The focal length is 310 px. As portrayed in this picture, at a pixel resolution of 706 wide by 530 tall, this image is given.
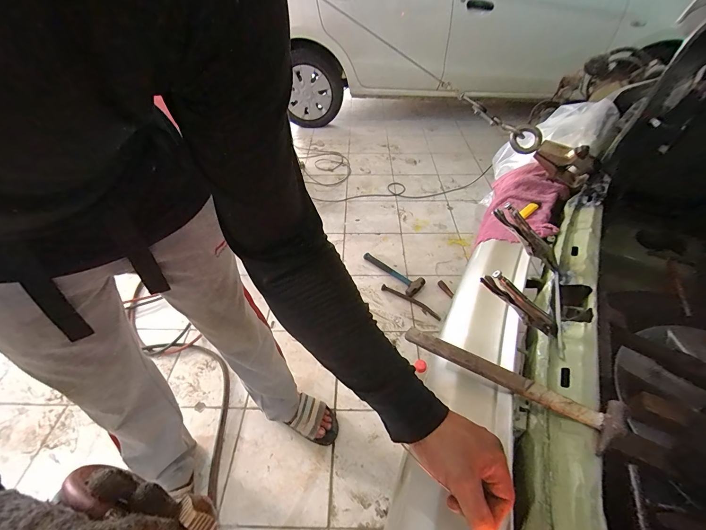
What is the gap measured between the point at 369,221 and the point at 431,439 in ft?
5.126

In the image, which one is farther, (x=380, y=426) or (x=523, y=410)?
(x=380, y=426)

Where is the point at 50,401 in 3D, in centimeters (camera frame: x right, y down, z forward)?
(-104.4, 47.0, 107.7)

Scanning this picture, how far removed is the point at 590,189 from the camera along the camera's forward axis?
751mm

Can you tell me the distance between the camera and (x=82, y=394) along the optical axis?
1.911 ft

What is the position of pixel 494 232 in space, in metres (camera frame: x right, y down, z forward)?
(0.322, -0.074, 0.711)

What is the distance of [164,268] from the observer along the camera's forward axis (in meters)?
0.522

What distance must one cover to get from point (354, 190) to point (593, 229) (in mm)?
1513

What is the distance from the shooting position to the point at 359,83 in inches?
97.82

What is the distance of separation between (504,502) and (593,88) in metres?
2.119

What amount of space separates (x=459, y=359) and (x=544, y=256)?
0.247 meters

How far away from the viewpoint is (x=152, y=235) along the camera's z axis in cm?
49.0

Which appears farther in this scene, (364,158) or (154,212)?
(364,158)

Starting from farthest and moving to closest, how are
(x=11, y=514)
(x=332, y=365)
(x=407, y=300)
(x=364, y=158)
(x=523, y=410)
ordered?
(x=364, y=158) → (x=407, y=300) → (x=523, y=410) → (x=332, y=365) → (x=11, y=514)

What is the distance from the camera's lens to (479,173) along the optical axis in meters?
2.104

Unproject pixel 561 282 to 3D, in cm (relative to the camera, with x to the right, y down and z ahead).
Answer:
(36.0, 3.0, 54.0)

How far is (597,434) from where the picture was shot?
35.1 cm

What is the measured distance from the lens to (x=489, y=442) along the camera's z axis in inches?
12.36

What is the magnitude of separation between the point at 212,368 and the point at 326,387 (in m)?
0.432

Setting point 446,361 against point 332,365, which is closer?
point 332,365

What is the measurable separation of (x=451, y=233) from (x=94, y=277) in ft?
5.116

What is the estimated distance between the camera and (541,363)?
449 mm

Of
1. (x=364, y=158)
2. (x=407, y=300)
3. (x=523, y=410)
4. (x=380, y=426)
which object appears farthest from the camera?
(x=364, y=158)
